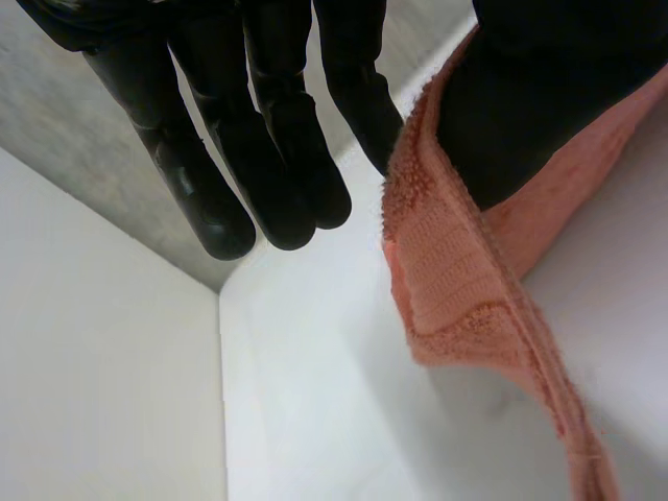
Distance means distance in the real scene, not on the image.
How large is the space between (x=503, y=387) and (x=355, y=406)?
129mm

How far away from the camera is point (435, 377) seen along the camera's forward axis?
0.995 ft

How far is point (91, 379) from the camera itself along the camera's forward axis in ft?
1.34

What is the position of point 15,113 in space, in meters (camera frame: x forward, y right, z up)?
(0.598, -0.471, 0.207)

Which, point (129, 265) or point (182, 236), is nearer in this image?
point (129, 265)

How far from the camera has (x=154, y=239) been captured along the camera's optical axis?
724 millimetres

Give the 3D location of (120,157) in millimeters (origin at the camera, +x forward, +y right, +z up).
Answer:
(659, -347, 157)

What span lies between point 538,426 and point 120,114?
68.1cm

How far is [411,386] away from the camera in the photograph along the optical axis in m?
0.31

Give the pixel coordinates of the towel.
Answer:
(450, 270)

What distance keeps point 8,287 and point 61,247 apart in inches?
4.86

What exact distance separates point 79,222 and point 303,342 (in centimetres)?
40.9

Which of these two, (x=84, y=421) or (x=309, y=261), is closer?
(x=84, y=421)

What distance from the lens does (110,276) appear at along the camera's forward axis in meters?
0.57

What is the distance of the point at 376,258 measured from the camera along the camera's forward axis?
46.1cm

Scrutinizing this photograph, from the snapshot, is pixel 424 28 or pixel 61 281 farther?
pixel 424 28

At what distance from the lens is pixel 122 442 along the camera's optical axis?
0.38m

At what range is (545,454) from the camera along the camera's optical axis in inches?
8.76
